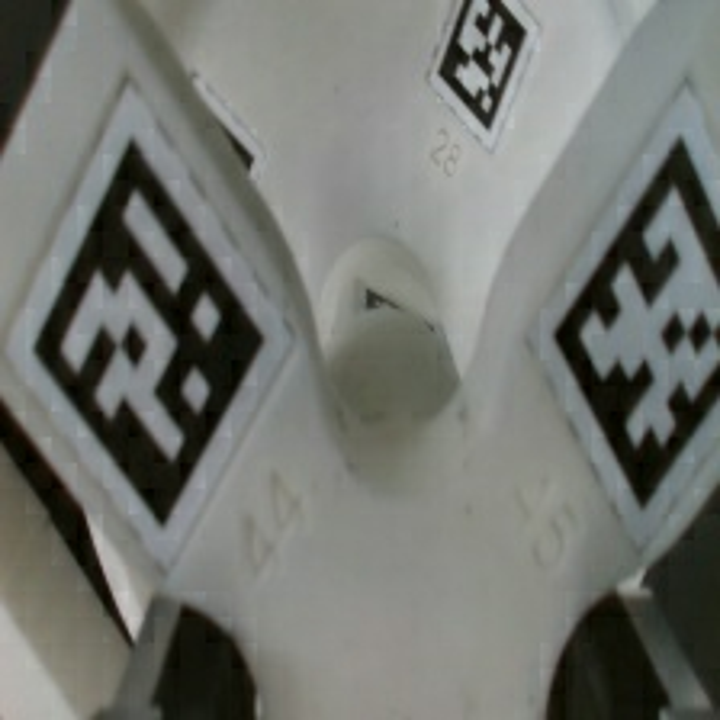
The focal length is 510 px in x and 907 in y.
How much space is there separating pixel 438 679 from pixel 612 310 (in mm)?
36

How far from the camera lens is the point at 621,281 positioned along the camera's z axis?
0.062 meters

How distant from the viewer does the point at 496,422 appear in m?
0.065

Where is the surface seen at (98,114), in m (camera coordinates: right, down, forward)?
(-0.030, -0.015, 0.056)

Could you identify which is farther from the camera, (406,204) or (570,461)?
(406,204)

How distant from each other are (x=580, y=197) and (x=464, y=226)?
0.113 metres

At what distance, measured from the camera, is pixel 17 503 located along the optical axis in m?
0.177

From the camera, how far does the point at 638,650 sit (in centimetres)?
7.0

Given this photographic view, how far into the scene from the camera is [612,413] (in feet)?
0.215

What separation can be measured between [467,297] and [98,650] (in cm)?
14.9

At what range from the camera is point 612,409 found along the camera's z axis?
0.214 feet

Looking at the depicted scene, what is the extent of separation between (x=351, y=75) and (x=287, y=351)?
0.380 ft

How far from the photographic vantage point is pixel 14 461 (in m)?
0.181

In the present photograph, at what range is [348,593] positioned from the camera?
0.068 metres

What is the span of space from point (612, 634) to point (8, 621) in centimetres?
17.6

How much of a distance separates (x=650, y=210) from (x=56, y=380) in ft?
0.237

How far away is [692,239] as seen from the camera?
0.062 metres

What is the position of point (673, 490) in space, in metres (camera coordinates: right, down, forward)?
(0.041, 0.010, 0.067)

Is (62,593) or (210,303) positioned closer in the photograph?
(210,303)

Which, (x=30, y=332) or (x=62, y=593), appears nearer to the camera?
(x=30, y=332)

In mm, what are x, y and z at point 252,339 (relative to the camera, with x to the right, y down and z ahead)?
(-14, -1, 62)
